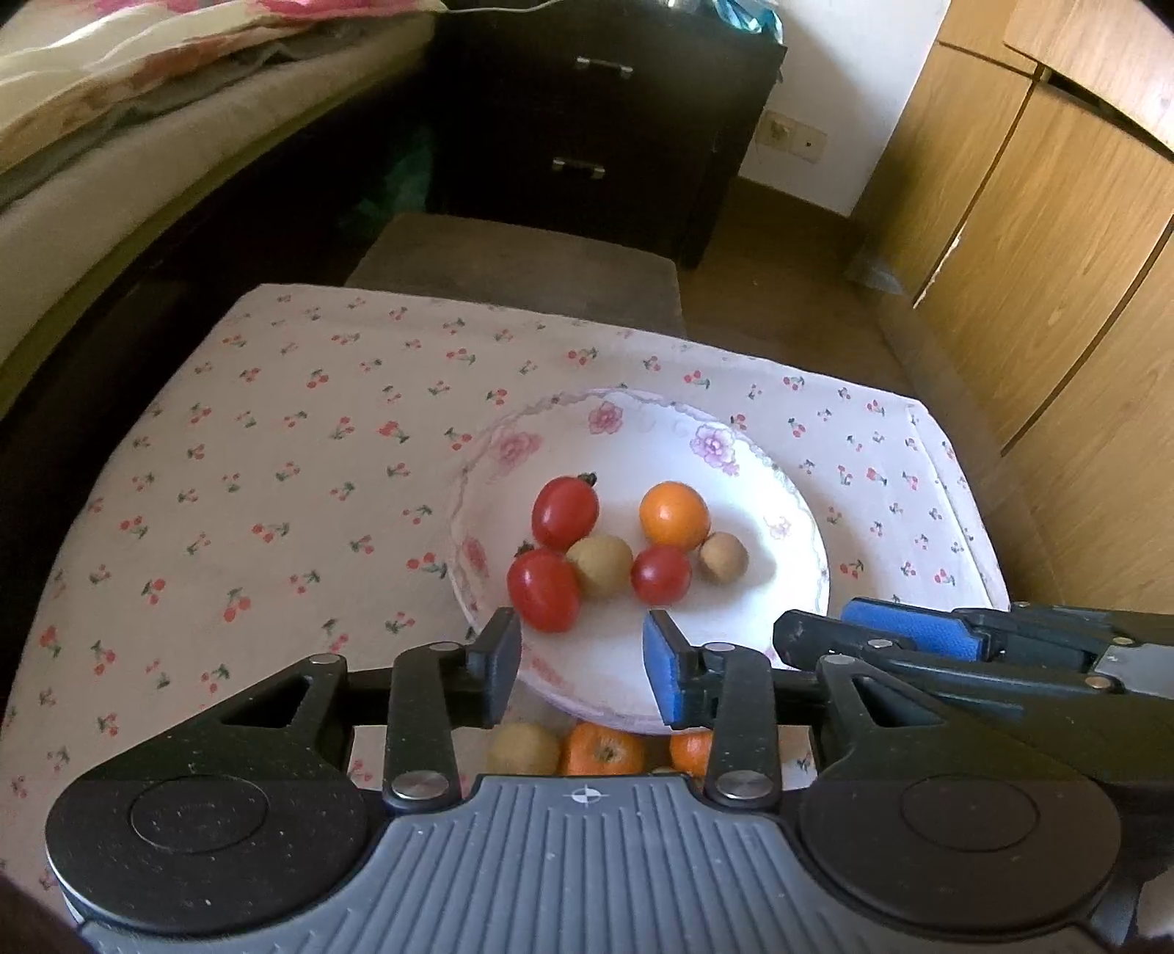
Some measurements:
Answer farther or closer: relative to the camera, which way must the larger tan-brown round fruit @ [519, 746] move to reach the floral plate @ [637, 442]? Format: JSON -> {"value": "farther"}
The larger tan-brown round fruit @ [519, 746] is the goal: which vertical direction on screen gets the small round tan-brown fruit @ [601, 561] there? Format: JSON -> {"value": "down"}
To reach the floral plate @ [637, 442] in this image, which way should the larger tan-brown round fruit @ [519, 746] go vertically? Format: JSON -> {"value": "up"}
